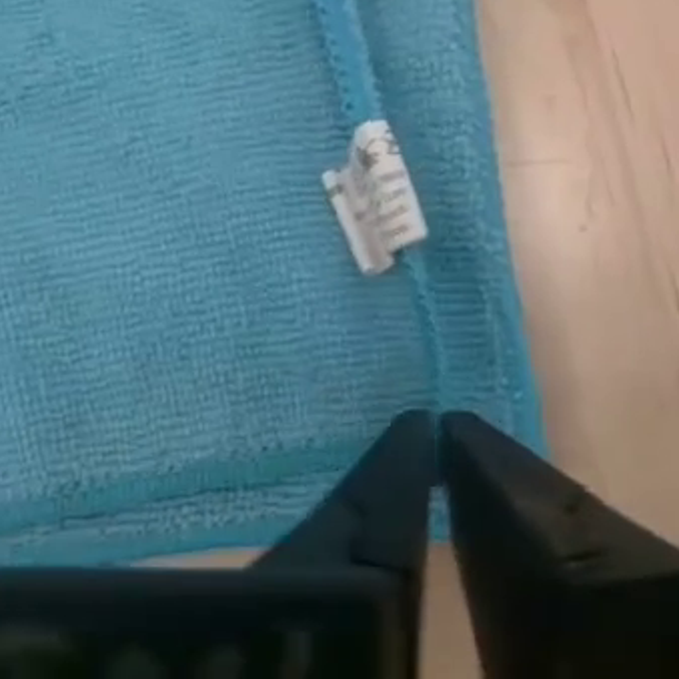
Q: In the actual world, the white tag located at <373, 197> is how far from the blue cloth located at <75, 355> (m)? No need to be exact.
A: Roughly 0.06 m in a straight line.
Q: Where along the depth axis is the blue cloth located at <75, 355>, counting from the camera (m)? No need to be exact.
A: Looks like 0.12 m.
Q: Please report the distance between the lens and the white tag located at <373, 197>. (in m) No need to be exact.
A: I'd say 0.11 m.
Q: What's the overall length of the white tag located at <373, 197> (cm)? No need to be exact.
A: Estimated 2 cm.
